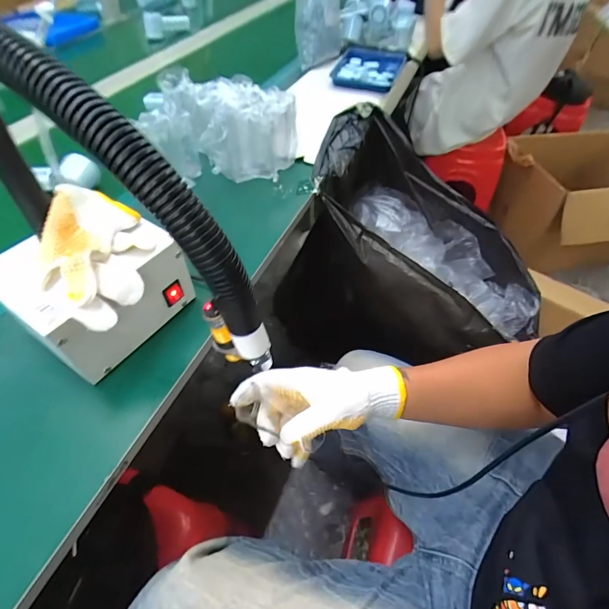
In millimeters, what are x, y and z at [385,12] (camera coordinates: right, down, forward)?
(281, -1007, 1241)

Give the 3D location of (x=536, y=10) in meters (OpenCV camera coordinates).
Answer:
(0.666, -0.844, 1.032)

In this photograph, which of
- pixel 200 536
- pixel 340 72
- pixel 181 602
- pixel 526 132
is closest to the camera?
pixel 181 602

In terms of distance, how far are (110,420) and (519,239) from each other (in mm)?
1409

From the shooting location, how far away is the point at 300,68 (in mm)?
1024

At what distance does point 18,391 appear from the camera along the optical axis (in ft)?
1.30

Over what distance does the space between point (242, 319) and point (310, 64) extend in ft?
3.50

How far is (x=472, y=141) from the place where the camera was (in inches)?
52.00

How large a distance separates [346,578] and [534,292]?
636mm

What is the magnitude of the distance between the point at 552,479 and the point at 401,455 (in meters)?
0.22

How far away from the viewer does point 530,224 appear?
1.34 m

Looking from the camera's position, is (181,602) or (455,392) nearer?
(181,602)

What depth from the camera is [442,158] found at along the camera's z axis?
135.1cm

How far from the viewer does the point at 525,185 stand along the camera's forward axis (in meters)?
1.43

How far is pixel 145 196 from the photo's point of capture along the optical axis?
19.8 centimetres

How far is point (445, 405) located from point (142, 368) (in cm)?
35.4

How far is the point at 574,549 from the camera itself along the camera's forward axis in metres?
0.25

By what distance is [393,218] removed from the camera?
787 millimetres

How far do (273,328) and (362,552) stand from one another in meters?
0.66

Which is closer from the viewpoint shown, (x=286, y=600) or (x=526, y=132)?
(x=286, y=600)

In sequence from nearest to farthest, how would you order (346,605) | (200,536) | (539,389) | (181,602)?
(181,602) → (346,605) → (539,389) → (200,536)

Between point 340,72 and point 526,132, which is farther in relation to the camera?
point 526,132

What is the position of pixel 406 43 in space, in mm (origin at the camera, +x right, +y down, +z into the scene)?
(329, -845, 1165)
